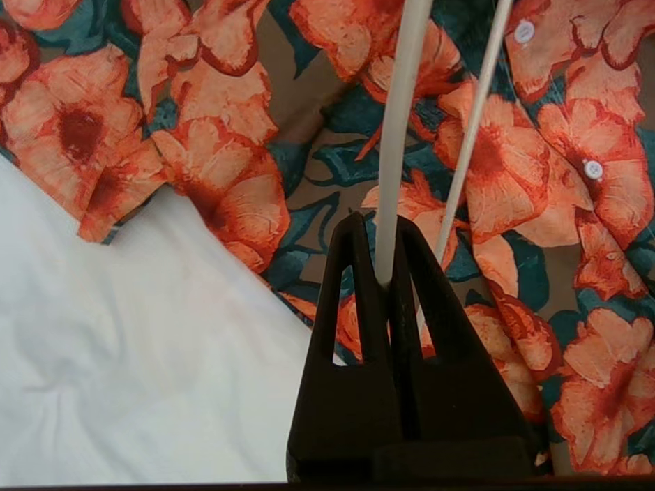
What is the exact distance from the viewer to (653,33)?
306 millimetres

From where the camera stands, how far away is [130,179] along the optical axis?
0.276m

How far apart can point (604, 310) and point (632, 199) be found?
0.252ft

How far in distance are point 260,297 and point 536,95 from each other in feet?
0.734

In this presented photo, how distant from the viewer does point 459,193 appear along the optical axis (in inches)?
11.13

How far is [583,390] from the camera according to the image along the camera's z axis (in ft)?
0.858

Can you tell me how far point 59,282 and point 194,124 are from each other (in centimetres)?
13.4

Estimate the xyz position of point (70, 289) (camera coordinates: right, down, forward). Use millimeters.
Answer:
(-165, 28, 291)

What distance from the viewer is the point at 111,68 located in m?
0.291

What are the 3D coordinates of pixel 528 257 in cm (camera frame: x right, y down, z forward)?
(12.6, 0.7, 28.1)

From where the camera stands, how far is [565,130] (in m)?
0.295

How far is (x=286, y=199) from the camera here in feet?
0.979

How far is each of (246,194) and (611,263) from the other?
0.783 feet

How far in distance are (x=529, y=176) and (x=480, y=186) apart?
3.7 centimetres

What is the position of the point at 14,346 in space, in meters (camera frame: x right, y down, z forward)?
(-0.197, 0.064, 0.285)

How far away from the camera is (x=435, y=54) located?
26.4cm

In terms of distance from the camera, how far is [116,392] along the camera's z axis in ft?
0.929

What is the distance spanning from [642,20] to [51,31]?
0.387 metres
